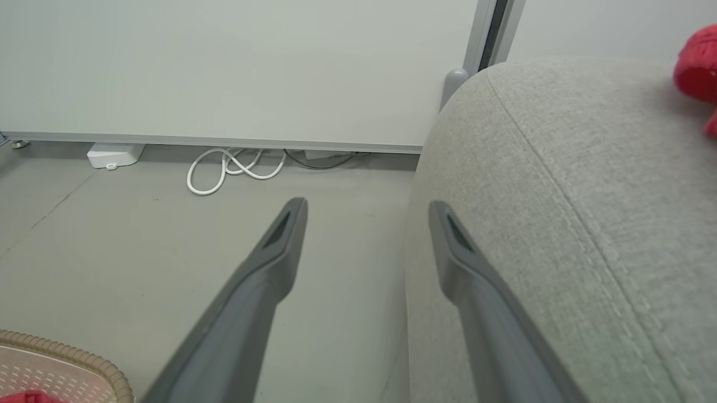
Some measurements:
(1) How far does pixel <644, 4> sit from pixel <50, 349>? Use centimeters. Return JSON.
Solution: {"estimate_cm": 85.1}
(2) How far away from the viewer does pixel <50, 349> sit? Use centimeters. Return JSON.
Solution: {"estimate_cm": 25.0}
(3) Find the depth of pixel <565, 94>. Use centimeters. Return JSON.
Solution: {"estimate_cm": 18.8}
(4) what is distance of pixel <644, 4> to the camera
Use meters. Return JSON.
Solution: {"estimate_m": 0.439}
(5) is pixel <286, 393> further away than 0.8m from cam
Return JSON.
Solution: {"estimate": false}
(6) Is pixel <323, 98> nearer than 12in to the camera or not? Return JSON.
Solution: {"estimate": false}
